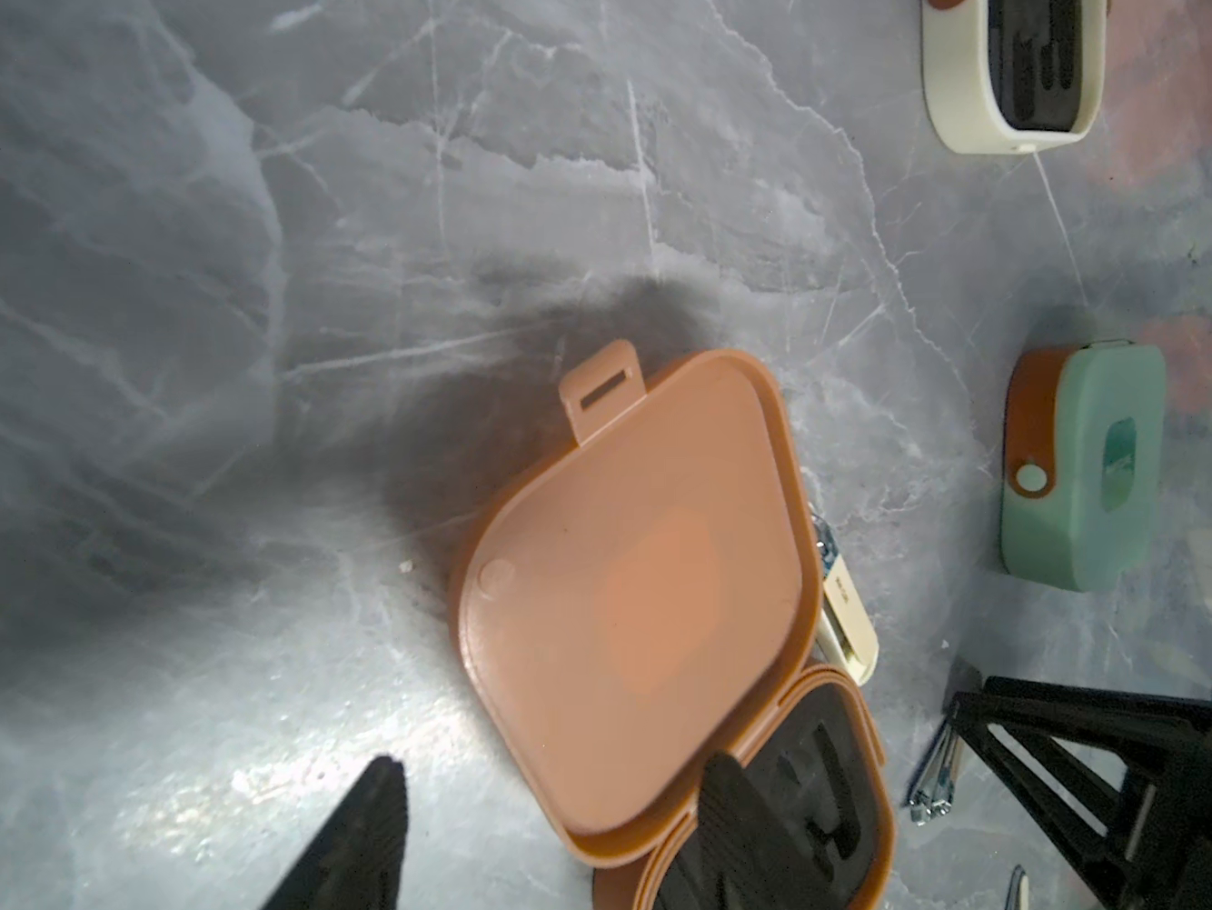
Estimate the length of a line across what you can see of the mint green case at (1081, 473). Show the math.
Physical span ≈ 10.4 cm
Endpoints: (1073, 590), (1091, 345)
Apparent span = sqrt((1091 - 1073)^2 + (590 - 345)^2) = 246 px
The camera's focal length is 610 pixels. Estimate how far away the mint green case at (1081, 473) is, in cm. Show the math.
Depth = focal length * physical span / apparent span = 610 * 10.4 / 246 = 25.8 cm
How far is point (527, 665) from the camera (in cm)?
13.5
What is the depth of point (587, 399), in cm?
13.0
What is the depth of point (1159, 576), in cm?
43.1
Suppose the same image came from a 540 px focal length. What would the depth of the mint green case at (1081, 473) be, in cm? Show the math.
Depth = focal length * physical span / apparent span = 540 * 10.4 / 246 = 22.8 cm
